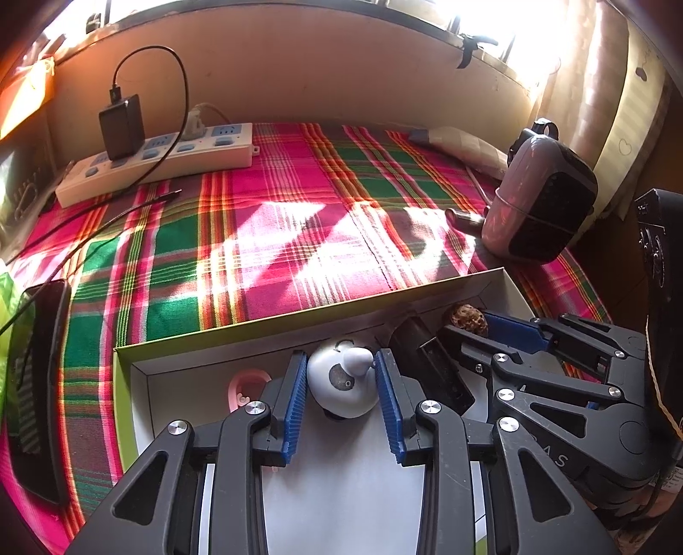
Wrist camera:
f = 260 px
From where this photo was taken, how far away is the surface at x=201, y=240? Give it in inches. 6.7 in
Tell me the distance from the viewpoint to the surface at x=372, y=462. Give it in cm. 11.1 cm
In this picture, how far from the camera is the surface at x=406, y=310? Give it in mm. 147 mm
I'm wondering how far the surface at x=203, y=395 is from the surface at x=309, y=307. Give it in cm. 7.9 cm
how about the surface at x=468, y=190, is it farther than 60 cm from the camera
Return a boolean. false
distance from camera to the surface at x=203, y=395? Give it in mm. 113 mm
